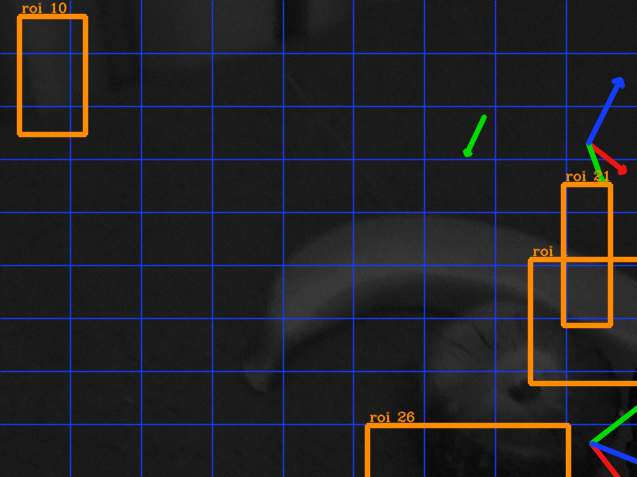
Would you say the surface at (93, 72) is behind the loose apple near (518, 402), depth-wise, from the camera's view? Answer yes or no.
Yes.
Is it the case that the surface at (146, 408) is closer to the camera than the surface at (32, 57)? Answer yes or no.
Yes.
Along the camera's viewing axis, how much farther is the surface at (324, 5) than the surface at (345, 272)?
Depth difference is 16.9 cm.
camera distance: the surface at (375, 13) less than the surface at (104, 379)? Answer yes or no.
No.
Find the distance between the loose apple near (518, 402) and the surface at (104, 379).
My estimate is 16.6 cm.
